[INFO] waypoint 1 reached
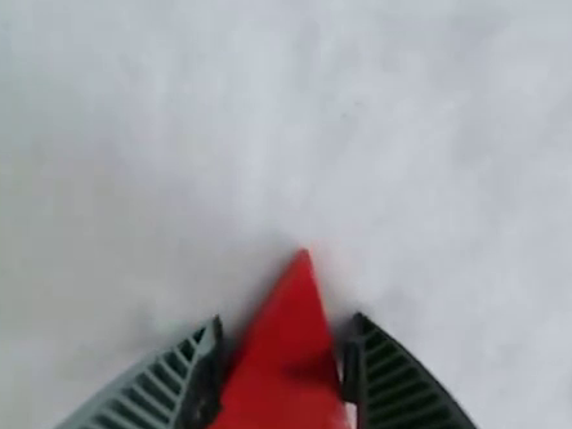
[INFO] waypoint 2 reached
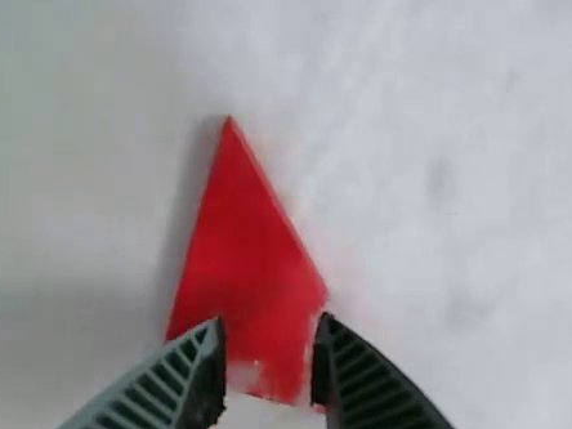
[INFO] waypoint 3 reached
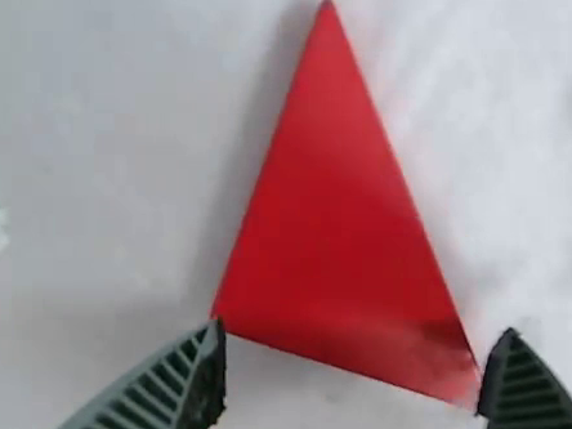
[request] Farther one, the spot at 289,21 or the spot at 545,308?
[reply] The spot at 545,308 is deeper.
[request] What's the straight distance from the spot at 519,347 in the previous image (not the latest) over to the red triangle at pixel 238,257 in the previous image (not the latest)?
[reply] About 8 cm.
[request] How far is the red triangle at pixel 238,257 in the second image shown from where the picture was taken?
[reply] The camera is 14 cm from the red triangle at pixel 238,257 in the second image shown.
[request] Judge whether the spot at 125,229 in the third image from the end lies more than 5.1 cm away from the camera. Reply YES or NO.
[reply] YES
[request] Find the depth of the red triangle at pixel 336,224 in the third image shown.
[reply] 11 cm, roughly.
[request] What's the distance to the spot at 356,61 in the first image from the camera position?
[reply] It's about 11 cm away.
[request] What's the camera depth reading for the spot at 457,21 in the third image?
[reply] Close to 11 cm.
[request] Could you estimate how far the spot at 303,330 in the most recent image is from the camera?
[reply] 12 cm from the camera.
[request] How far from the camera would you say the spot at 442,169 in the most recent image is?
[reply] It's 12 cm away.
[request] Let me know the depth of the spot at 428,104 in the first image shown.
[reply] It's about 11 cm away.
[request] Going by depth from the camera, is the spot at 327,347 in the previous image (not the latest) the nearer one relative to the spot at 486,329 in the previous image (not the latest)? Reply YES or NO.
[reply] YES
